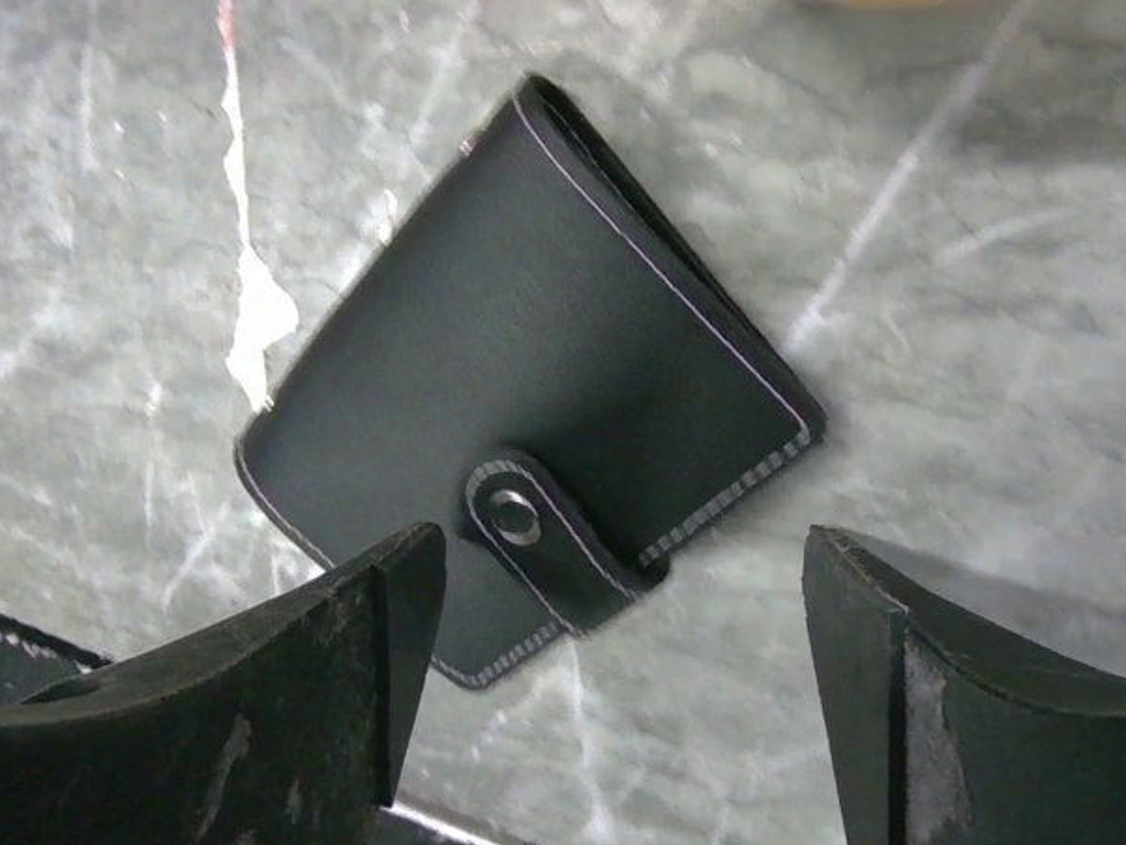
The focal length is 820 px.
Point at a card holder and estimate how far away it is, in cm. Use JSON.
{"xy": [529, 424], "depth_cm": 14.5}
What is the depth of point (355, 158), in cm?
15.6
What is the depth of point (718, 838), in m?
0.19
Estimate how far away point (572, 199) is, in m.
0.13
